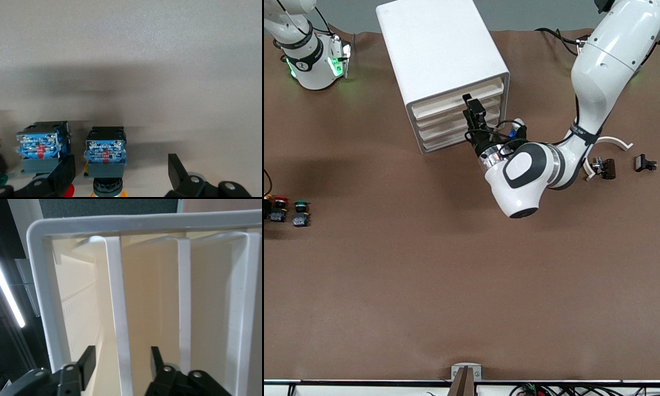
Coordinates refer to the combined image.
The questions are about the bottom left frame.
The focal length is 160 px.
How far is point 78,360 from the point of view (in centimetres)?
13.0

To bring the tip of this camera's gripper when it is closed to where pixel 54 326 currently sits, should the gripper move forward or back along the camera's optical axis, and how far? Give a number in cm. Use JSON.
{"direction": "back", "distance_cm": 1.8}

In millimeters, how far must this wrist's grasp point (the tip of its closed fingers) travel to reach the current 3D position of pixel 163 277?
111

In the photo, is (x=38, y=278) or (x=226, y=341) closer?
(x=38, y=278)

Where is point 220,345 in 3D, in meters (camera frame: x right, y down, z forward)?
(0.115, 0.060, 0.206)

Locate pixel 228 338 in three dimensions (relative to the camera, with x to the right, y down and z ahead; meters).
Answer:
(0.119, 0.048, 0.194)

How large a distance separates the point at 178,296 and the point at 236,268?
0.07 m

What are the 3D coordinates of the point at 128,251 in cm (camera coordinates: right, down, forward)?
(-0.5, -6.1, 20.3)

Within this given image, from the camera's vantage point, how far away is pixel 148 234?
150 mm

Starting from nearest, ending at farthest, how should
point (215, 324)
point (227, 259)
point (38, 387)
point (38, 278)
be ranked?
1. point (38, 387)
2. point (38, 278)
3. point (227, 259)
4. point (215, 324)

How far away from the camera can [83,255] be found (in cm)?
27.3

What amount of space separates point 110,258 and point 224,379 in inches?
8.27

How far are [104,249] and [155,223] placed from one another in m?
0.07

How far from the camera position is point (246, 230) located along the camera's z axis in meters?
0.15

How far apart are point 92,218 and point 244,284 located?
163mm

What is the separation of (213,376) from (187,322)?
0.373ft

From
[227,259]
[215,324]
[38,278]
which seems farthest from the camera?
[215,324]

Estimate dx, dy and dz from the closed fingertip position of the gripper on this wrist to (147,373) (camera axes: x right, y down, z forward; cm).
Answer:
(3.4, 5.8, 9.1)

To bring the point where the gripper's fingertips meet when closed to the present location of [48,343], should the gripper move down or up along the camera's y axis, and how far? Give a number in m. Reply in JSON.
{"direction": "up", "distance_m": 0.021}

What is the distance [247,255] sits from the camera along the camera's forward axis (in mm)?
157

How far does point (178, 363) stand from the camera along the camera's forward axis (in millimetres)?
177

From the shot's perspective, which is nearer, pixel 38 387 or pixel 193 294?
pixel 38 387

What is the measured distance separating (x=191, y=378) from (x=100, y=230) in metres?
0.13

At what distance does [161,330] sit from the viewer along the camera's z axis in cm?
23.3

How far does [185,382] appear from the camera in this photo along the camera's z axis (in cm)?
10.6

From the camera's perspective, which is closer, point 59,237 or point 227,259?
point 59,237

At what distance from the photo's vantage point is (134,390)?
21.4 centimetres
